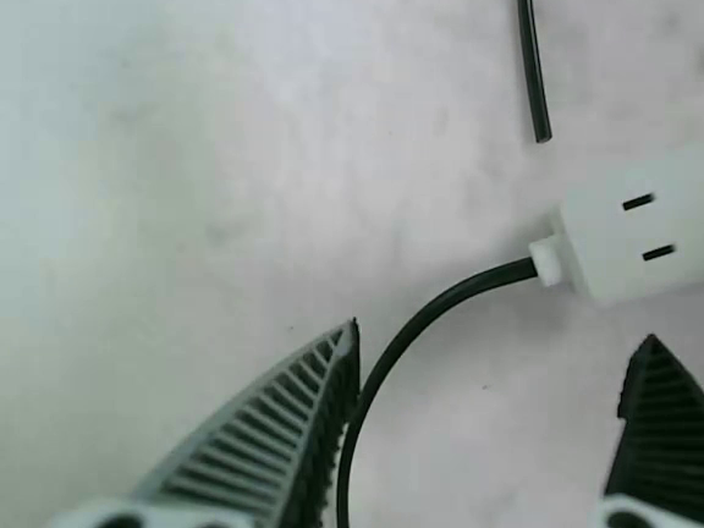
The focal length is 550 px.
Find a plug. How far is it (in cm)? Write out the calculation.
Pixel: (672, 220)
Endpoints: (643, 164), (683, 284)
Size in pixels = sqrt((683 - 643)^2 + (284 - 164)^2) = 126 px
True size: about 2.7 cm
Depth = focal length * true size / size in pixels = 550 * 2.7 / 126 = 11.8 cm
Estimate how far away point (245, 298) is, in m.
0.157
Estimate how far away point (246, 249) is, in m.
0.158
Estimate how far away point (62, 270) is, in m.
0.171
